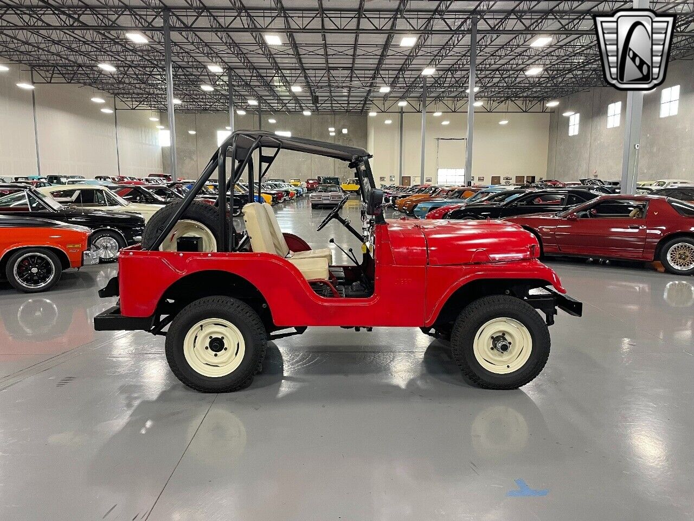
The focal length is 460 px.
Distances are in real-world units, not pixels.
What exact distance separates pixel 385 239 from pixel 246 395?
1.66 m

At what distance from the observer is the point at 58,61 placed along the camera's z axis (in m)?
28.4

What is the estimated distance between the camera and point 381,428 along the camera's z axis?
10.4 ft

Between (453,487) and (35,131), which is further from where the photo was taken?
(35,131)

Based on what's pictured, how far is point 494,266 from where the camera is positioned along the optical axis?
144 inches

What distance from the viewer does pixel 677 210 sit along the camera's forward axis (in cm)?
833

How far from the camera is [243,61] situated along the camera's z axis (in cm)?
2805

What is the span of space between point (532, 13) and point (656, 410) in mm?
19429

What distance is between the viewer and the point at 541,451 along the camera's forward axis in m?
2.90

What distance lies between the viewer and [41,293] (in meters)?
6.96

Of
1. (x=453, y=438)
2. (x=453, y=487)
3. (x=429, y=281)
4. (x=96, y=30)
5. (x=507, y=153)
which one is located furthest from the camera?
(x=507, y=153)

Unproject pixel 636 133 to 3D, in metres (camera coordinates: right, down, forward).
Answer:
(7.58, -3.33, 12.05)

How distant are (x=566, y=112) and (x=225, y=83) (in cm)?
2653

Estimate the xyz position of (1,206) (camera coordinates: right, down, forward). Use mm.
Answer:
(-5979, -935, 7977)

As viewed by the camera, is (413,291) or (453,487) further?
(413,291)

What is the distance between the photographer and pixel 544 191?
11.9 meters

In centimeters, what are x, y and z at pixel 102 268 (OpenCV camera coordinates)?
(-476, 15, 897)

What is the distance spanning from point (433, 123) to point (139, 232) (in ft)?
120

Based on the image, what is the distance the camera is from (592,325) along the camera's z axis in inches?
215

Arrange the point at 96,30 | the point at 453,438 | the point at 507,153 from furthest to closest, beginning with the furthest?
the point at 507,153 → the point at 96,30 → the point at 453,438

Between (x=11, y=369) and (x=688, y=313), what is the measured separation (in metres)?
7.64

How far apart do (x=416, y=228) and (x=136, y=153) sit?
151 ft

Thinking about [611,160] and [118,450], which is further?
[611,160]
